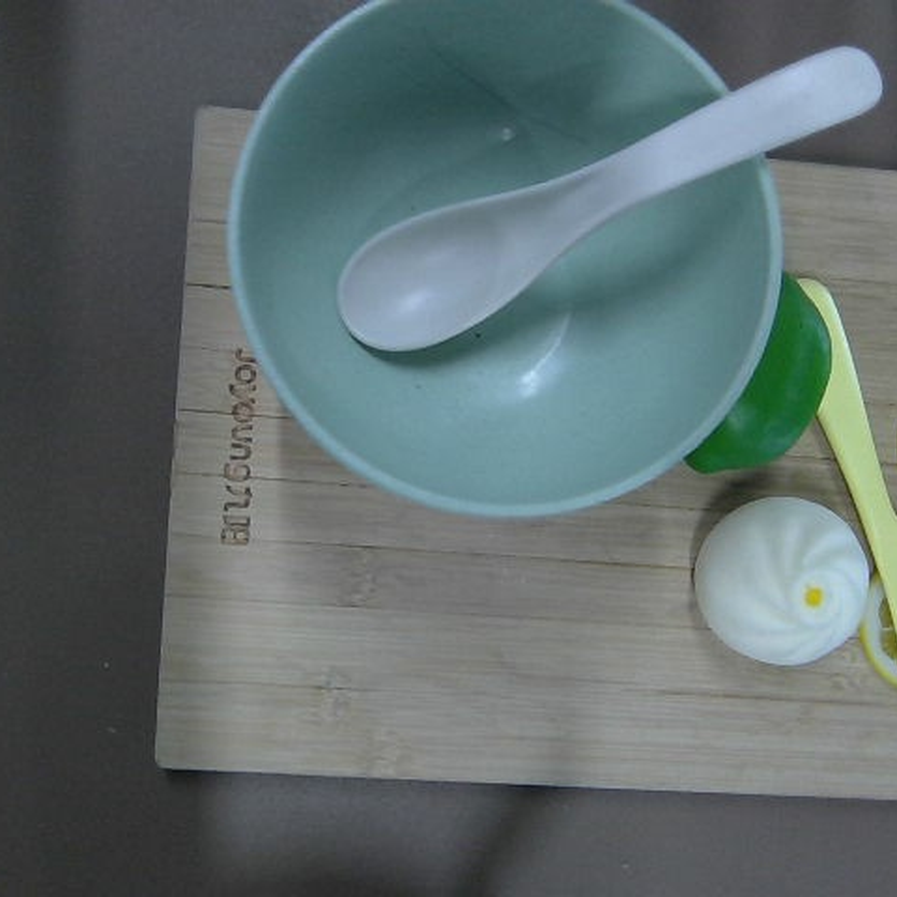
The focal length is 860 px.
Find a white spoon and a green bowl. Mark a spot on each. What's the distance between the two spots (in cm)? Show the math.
White spoon: pixel (432, 275), depth: about 24.8 cm
Green bowl: pixel (423, 103), depth: about 24.3 cm
Gap in the image plane: about 4.7 cm
Depth gap = 24.8 - 24.3 = 0.5 cm
Distance = sqrt(gap in the image plane^2 + depth gap^2) = sqrt(4.7^2 + 0.5^2) = 4.7 cm
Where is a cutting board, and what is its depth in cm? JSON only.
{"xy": [357, 630], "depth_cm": 31.4}
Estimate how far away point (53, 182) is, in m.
0.32
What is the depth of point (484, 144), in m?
0.26
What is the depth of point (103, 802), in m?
0.33
